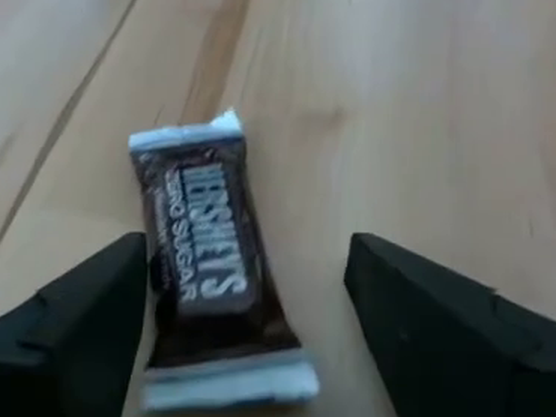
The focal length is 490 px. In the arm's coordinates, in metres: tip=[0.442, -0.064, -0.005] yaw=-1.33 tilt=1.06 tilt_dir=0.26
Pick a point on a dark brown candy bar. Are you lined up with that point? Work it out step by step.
Dark brown candy bar: at (215, 269)
Where the gripper would land, going straight down: (252, 254)
Gap right in the image ≈ -0.007 m
Gap up in the image ≈ -0.005 m
Image right, in the arm's axes = (cos(yaw), sin(yaw)) = (cos(-1.33), sin(-1.33)) = (0.238, -0.971)
Image up, in the arm's axes = (-sin(yaw), cos(yaw)) = (0.971, 0.238)
Move = gap right × image right + gap up × image up = -0.007 × (0.238, -0.971) + (-0.005) × (0.971, 0.238) = (-0.007, 0.006) m
Goal = tip + move = (0.442, -0.064) + (-0.007, 0.006) = (0.435, -0.058) m
Length of the move = √((-0.007)² + 0.006²) = 0.009 m
Lined up (within 0.02 m)? 0.009 < 0.02, so yes
